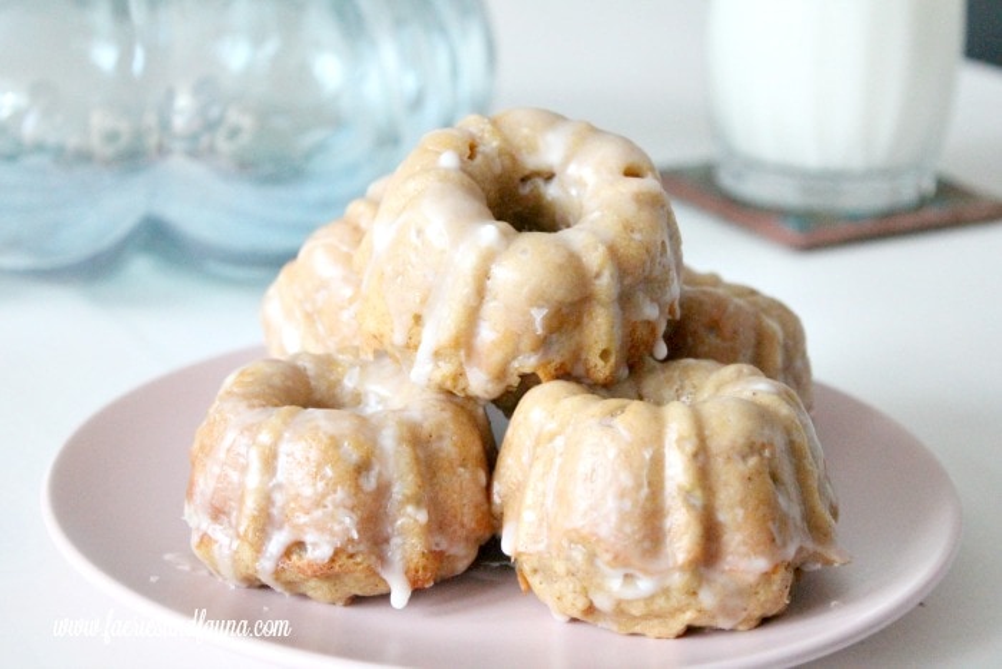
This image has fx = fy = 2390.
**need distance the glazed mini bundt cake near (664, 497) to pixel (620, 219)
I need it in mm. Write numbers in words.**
sixty-eight millimetres

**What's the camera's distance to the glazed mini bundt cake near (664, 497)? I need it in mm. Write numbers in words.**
four hundred seventy-five millimetres

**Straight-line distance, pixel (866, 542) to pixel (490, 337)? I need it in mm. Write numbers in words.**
ninety-three millimetres

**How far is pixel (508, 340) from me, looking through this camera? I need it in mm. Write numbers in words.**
four hundred ninety-nine millimetres

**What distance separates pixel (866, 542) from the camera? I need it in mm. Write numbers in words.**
five hundred twelve millimetres

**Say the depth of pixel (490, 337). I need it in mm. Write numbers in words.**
five hundred millimetres

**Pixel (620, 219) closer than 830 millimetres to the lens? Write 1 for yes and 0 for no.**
1

